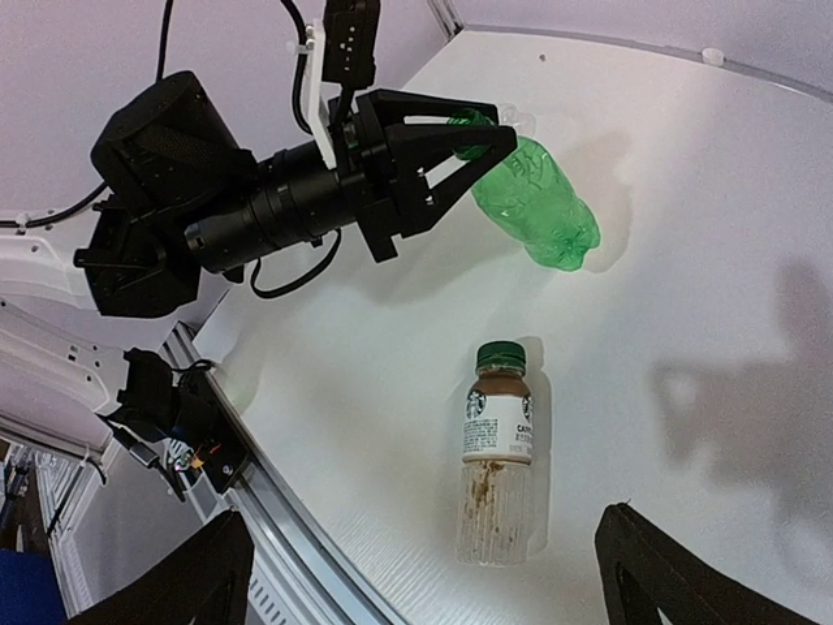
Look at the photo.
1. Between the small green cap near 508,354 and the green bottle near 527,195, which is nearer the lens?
green bottle
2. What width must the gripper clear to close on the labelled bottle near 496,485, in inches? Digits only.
2.0
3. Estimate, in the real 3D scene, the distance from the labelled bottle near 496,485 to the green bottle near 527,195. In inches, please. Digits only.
7.8
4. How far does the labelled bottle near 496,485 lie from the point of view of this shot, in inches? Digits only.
11.5
